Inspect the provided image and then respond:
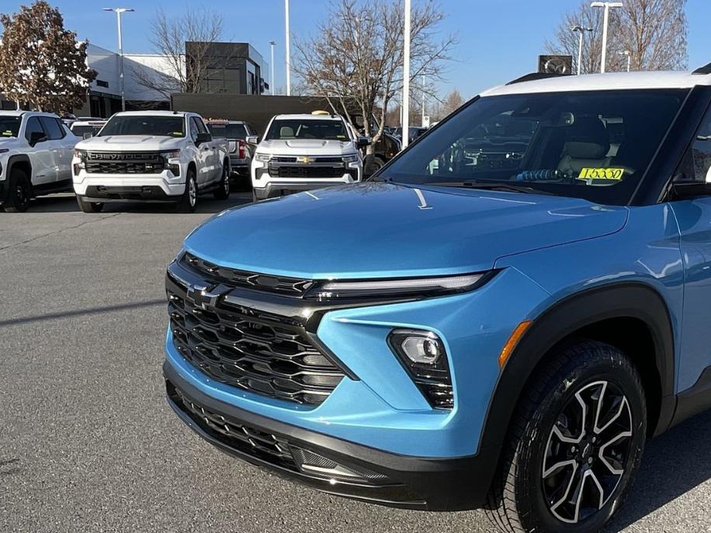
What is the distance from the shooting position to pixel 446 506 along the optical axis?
2704 mm

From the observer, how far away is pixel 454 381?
8.51 ft

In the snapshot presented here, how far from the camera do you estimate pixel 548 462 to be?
2.94 metres

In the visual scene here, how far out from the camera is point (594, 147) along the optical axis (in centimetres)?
372

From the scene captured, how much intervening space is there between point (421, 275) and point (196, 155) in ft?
47.8

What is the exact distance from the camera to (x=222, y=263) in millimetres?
3065

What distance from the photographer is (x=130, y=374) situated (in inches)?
213

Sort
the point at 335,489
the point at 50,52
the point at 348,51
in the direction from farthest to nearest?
the point at 50,52 → the point at 348,51 → the point at 335,489

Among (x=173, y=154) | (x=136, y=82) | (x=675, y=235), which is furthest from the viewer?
(x=136, y=82)

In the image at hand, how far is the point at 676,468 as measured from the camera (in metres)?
3.84

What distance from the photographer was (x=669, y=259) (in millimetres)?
3192

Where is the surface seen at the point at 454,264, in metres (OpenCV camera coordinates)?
(0.31, 0.00, 2.66)

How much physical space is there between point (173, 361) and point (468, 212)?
1344mm

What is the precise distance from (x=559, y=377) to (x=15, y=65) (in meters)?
58.9

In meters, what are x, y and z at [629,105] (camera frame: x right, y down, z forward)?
(1.25, -0.73, 3.81)

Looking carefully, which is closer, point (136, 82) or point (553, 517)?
point (553, 517)

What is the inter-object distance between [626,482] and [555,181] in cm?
130

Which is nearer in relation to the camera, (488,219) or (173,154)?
(488,219)

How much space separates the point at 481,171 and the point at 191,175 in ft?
42.5

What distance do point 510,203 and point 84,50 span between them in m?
58.9

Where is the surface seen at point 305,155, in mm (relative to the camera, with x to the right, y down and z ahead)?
(-848, -1906, 14838)

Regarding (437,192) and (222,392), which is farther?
(437,192)

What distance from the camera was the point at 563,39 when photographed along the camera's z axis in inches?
1883
